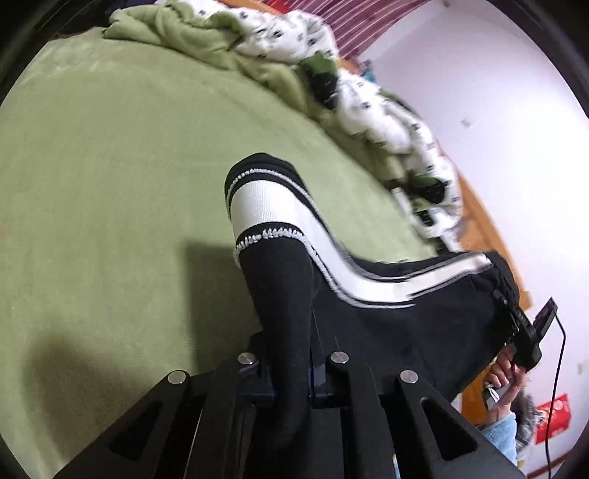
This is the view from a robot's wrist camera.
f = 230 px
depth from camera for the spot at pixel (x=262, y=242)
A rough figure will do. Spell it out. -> Ten centimetres.
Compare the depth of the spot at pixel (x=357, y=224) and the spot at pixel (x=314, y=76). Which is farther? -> The spot at pixel (x=314, y=76).
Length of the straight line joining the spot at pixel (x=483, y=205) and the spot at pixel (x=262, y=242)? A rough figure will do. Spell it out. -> One hundred fifty centimetres.
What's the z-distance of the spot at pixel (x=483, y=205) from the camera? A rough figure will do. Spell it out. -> Ninety-eight centimetres.
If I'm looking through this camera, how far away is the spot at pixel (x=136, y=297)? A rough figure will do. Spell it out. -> Twelve centimetres.
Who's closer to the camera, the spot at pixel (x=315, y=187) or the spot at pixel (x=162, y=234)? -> The spot at pixel (x=162, y=234).
